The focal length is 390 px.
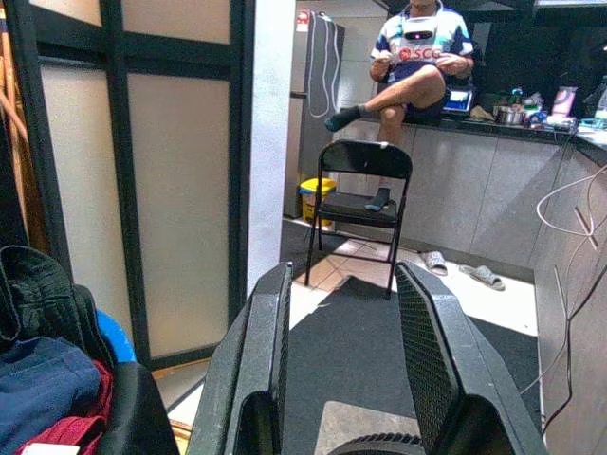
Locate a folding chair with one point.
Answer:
[358, 191]

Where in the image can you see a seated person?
[417, 66]

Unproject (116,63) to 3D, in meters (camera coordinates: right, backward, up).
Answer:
(-0.418, -0.861, 0.350)

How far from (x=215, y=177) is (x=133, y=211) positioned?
231 millimetres

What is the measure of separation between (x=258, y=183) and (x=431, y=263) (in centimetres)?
111.8

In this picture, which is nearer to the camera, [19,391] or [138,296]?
[19,391]

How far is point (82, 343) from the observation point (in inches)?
12.14

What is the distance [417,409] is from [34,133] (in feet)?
2.583

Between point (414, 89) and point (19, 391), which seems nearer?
point (19, 391)

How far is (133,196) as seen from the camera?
97.5cm

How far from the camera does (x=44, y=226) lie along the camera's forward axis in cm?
73.3

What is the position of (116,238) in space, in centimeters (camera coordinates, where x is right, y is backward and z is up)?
(-46.8, -96.4, -4.4)

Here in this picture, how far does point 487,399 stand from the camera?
0.067 meters

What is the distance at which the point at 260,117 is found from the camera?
1106 mm

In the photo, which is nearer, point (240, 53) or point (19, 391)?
point (19, 391)

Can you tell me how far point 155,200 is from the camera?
3.317 feet

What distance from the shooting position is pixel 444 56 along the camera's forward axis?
1.729 metres

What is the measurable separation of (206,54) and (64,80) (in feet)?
1.082

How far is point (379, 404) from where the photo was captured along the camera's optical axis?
1138mm
